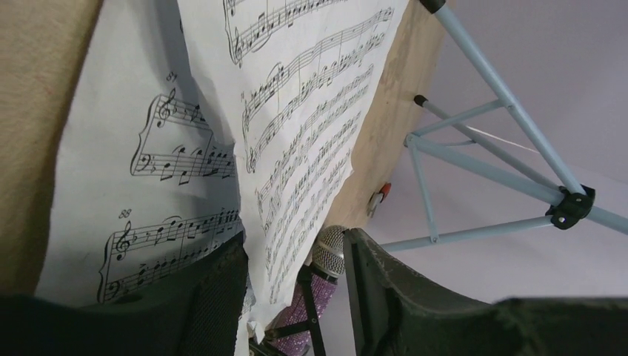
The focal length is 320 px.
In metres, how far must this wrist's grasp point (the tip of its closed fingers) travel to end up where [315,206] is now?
0.105

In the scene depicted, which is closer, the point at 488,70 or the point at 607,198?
the point at 488,70

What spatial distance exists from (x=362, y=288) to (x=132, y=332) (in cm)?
6.5

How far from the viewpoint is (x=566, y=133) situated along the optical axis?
79.8 centimetres

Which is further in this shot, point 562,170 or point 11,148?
point 562,170

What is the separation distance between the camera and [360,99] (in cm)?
26.3

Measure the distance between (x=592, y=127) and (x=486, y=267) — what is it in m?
0.413

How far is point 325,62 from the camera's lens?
0.170 meters

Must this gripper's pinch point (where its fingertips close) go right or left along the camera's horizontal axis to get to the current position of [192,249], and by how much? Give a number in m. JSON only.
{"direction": "left", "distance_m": 0.044}

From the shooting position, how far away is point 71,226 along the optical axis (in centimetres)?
8.0

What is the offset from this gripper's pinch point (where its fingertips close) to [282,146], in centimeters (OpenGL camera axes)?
(-1.0, 4.2, -0.5)

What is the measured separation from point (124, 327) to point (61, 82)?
2.07 inches

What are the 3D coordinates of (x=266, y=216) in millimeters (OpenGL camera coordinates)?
(-25, -17, -154)

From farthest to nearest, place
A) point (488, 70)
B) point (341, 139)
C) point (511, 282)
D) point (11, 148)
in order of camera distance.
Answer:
point (511, 282), point (488, 70), point (341, 139), point (11, 148)

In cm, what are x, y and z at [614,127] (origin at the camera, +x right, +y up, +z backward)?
(67.3, 12.1, -71.7)

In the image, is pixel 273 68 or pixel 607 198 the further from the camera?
pixel 607 198

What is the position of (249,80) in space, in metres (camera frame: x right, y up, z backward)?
(-0.024, 0.034, -0.109)

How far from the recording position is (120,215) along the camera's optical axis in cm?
9.3

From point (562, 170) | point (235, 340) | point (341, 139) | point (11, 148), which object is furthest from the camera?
point (562, 170)

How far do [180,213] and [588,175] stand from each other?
107.5 cm

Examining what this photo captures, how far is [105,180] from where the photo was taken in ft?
0.275

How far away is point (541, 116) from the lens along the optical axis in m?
0.782

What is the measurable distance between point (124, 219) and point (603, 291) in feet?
3.314

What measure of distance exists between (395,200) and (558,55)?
1.574ft

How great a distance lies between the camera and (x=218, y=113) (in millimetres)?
97

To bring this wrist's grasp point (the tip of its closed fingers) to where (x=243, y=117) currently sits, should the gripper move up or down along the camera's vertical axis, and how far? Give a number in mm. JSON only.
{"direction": "up", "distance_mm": 47}

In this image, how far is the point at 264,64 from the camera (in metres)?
0.116
